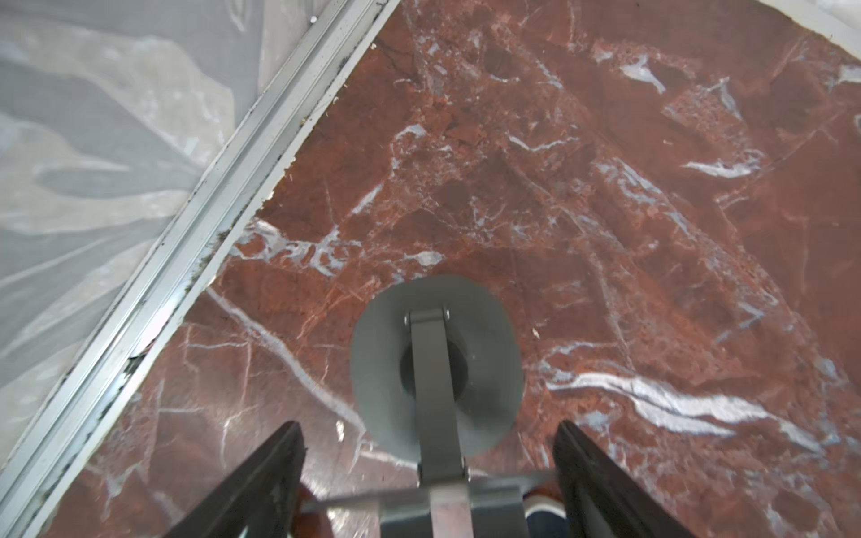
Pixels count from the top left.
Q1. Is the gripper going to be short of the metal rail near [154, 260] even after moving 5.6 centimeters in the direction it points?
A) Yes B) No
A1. A) Yes

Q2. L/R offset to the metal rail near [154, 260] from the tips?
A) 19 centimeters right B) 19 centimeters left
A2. B) 19 centimeters left

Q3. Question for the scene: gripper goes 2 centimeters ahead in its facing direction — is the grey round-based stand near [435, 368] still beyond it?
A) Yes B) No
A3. A) Yes

